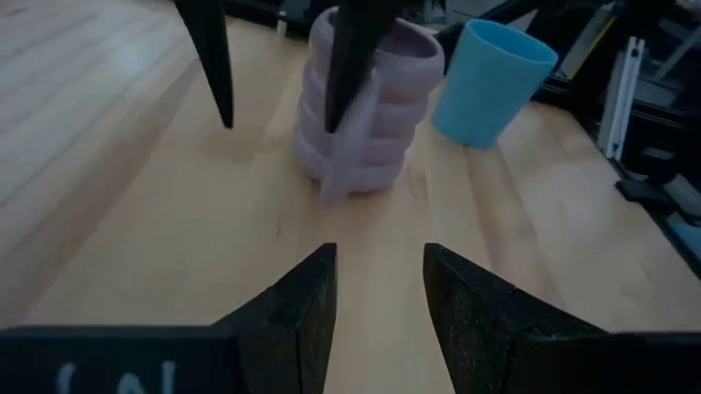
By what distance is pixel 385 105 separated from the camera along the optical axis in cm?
20.4

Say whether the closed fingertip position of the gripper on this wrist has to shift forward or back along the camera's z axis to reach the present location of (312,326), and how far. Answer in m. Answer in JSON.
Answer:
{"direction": "back", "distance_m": 0.040}

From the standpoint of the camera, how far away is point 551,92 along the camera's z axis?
48.9cm

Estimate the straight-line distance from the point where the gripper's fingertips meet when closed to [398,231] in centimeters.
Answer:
14.4

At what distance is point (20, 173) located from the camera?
206 mm

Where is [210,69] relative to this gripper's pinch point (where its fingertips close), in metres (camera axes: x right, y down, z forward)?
(-0.071, -0.075, 0.042)

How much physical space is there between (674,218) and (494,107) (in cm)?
22.8

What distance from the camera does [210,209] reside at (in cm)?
22.3

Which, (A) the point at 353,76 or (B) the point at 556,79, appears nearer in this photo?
(A) the point at 353,76

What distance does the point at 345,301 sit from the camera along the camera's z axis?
0.663 feet

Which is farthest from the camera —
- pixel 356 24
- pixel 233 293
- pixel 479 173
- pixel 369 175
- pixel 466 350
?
pixel 479 173

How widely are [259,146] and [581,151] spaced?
0.373m

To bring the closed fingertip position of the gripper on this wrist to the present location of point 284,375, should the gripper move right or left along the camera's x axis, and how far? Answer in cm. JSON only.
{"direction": "left", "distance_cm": 2.0}

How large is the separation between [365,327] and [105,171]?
188 mm

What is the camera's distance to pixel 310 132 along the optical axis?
0.234 meters

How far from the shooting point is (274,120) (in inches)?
12.11

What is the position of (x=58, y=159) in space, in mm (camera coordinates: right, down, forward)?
(-184, -26, 220)

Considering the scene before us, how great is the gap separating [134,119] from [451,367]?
0.277 m

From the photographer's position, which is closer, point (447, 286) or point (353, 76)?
point (447, 286)

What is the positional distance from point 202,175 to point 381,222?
0.128 m

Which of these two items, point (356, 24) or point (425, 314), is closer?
point (356, 24)

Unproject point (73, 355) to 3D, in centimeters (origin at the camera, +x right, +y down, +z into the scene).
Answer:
(-2.7, 1.5, 3.5)

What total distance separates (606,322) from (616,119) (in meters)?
0.300

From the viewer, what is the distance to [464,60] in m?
0.318

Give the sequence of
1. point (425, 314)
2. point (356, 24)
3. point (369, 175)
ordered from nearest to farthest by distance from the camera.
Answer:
point (356, 24) → point (425, 314) → point (369, 175)

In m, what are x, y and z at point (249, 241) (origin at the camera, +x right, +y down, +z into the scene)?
(-0.062, 0.025, 0.214)

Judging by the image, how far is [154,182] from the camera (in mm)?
227
